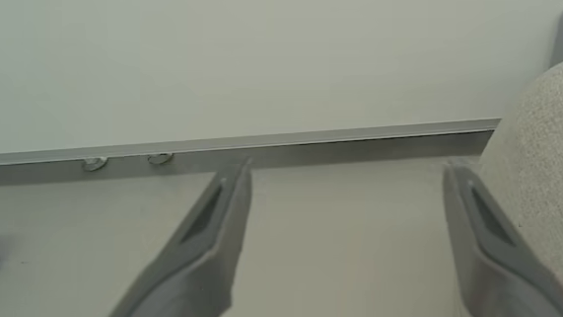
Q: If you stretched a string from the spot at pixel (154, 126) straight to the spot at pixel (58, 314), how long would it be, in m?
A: 0.251 metres
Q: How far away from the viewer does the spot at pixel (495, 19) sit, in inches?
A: 20.3 inches
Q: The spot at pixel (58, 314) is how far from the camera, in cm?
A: 59.5 centimetres
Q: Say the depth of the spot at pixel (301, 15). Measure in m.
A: 0.534 metres
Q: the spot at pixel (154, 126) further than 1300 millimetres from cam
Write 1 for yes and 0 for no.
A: 0
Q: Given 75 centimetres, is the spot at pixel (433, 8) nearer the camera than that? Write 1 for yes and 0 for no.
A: 1
